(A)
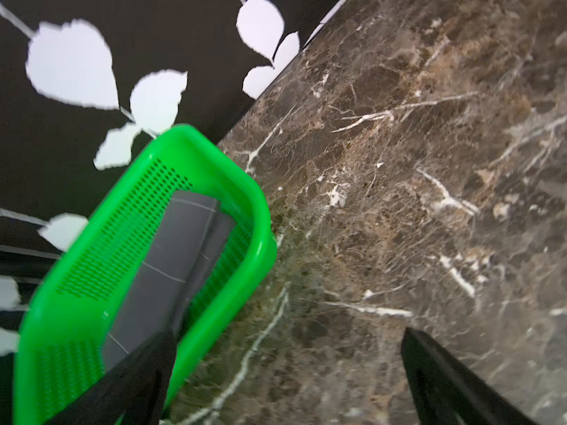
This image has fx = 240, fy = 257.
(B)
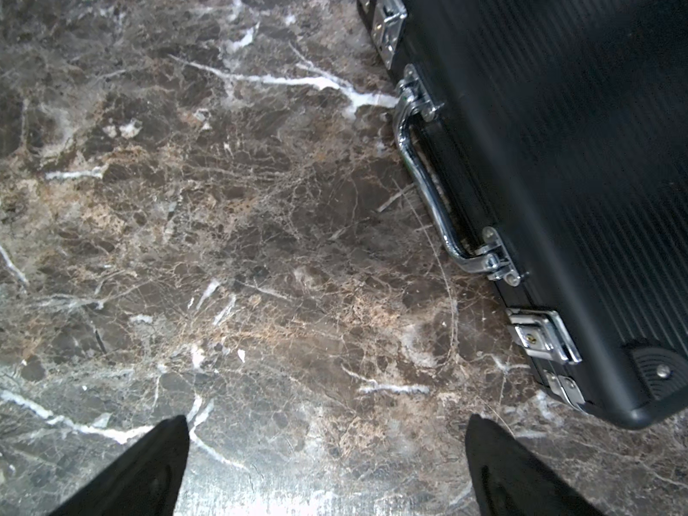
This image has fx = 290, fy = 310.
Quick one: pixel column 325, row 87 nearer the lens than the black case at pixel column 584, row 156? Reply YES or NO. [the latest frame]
NO
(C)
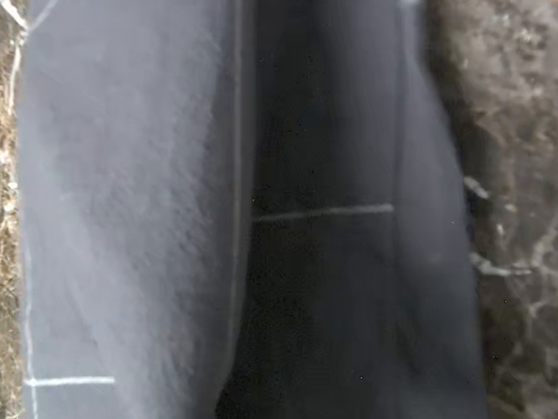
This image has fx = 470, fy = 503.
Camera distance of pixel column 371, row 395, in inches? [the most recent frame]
Around 5 in.
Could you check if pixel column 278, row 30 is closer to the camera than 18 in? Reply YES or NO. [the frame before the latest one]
YES
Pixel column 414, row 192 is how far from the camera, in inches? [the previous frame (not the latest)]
Depth: 8 in.
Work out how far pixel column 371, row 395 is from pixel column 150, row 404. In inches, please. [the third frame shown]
They're about 2 in apart.
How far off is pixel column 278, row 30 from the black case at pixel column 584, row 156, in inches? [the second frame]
Estimated: 9 in.
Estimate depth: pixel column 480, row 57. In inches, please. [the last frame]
About 5 in.
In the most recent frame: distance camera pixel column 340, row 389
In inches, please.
I'd estimate 5 in.
